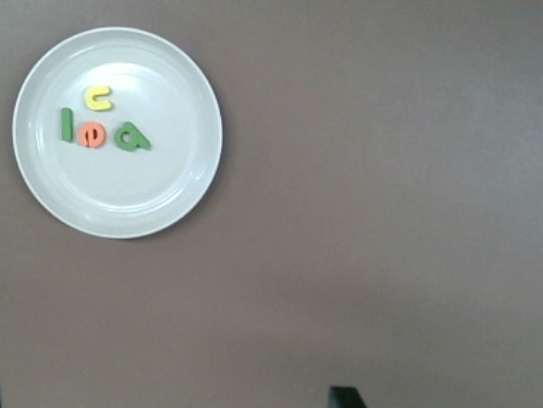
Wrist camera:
So how far is the spot at (283, 404) from the spot at (165, 63), in mm? No need to be exact.
371 millimeters
Report the depth value at the beige plate seen at (160, 187). Measure in mm. No need to be exact.
541 millimeters
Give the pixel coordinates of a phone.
phone not found
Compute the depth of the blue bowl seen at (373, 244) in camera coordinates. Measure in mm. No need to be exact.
not in frame
